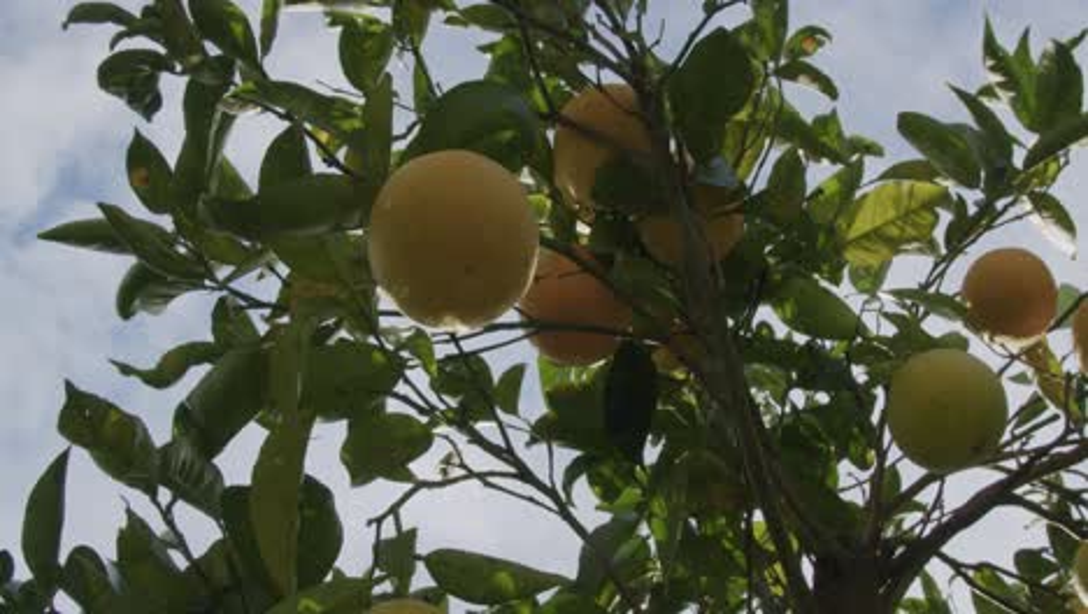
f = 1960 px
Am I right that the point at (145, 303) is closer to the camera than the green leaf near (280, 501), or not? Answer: no
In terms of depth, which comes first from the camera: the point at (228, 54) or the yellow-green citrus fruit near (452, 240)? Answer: the yellow-green citrus fruit near (452, 240)
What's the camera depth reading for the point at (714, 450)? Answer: approximately 1.178m
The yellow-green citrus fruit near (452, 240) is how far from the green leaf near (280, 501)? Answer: approximately 0.152m
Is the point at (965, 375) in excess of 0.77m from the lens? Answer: yes
